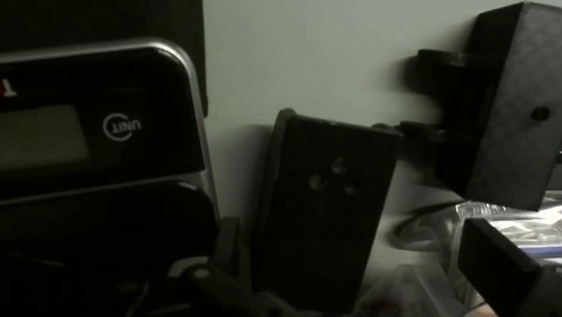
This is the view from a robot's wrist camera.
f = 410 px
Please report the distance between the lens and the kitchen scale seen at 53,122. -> Approximately 5.8 in
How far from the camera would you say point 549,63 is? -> Approximately 6.2 in
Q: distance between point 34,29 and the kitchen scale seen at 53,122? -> Approximately 1.3 in
